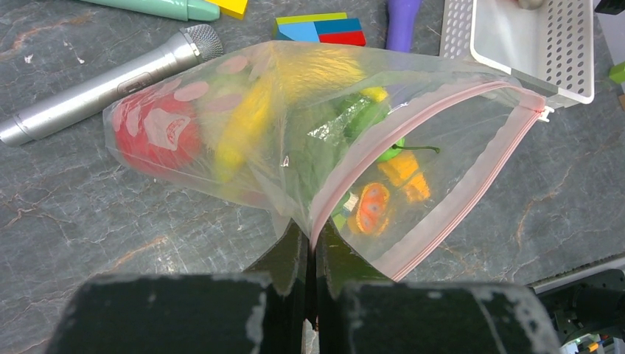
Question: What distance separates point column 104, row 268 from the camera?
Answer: Somewhere near 12.7 in.

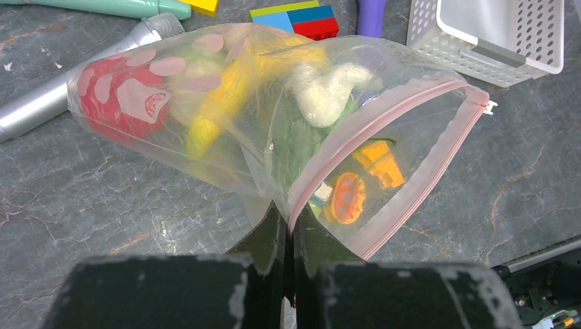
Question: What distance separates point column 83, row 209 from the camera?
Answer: Somewhere near 12.6 in.

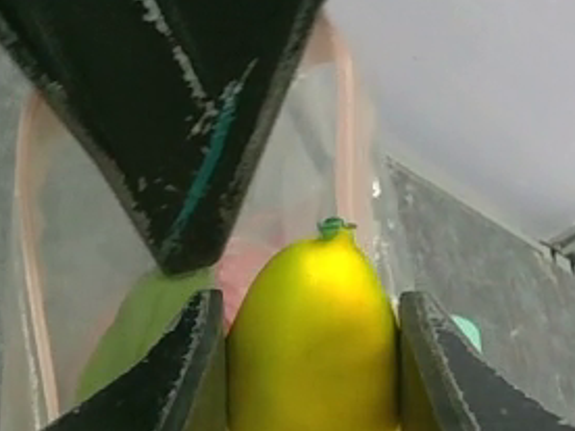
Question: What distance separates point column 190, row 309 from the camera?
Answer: Somewhere near 5.2 in.

